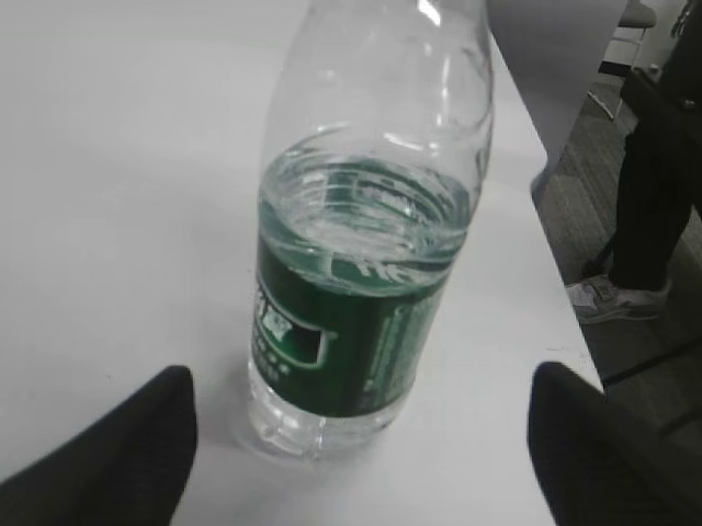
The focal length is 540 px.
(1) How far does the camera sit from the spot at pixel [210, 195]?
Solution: The spot at pixel [210, 195] sits about 30.1 centimeters away.
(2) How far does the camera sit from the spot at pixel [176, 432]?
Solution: The spot at pixel [176, 432] sits about 10.7 centimeters away.
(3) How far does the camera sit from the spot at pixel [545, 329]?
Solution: The spot at pixel [545, 329] sits about 25.8 centimeters away.
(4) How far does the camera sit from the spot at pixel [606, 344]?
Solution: The spot at pixel [606, 344] sits about 123.3 centimeters away.
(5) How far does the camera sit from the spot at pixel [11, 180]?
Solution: The spot at pixel [11, 180] sits about 28.7 centimeters away.
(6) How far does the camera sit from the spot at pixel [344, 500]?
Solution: The spot at pixel [344, 500] sits about 18.1 centimeters away.
